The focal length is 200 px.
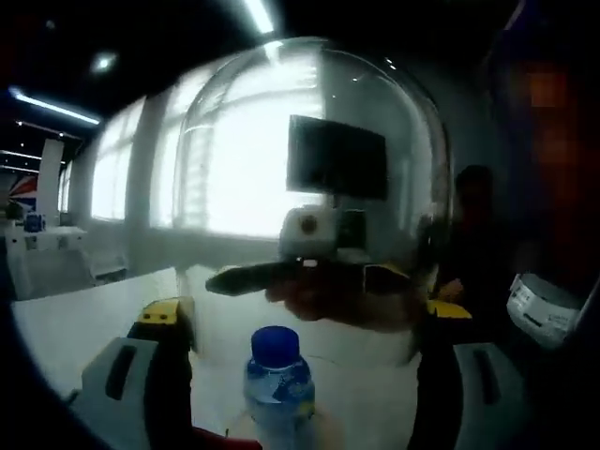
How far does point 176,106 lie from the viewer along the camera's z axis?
5.372 feet

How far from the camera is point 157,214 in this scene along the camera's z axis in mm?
1609

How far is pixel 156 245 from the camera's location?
159.4 cm

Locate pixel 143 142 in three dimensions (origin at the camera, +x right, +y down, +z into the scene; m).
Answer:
(-1.938, -0.891, 1.693)

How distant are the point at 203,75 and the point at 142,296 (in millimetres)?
2240

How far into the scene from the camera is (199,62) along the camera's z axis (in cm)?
162.1

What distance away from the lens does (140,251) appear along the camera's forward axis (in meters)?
1.618

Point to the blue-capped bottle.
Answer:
(277,384)

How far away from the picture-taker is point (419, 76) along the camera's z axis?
3.790 feet

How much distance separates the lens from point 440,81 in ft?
3.618

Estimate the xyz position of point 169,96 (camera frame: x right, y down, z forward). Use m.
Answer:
(-1.648, -1.476, 1.669)

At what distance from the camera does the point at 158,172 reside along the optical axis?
1627 millimetres

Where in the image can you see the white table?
(83, 299)
